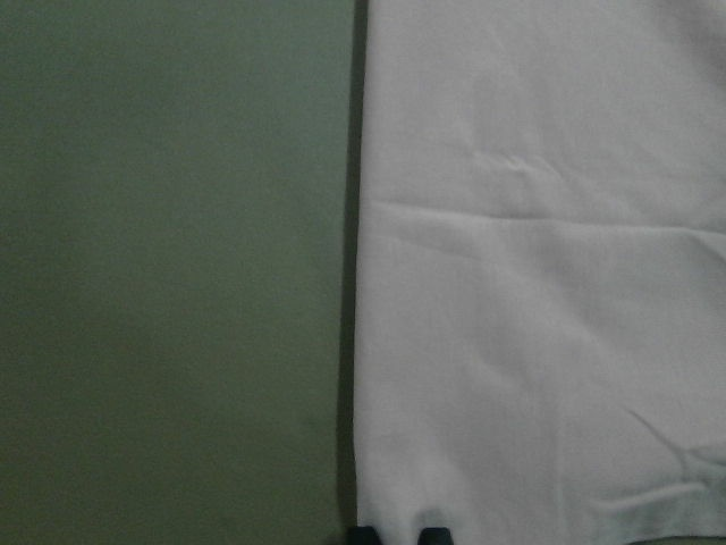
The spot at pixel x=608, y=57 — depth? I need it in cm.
around 19.7cm
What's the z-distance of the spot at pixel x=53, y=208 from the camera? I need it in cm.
around 15.3cm
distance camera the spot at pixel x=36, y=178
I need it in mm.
around 153mm
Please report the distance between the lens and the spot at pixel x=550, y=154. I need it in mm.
around 188mm
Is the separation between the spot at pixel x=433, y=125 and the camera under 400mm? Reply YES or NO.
YES
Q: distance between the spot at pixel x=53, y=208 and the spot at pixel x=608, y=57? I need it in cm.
around 19.7cm
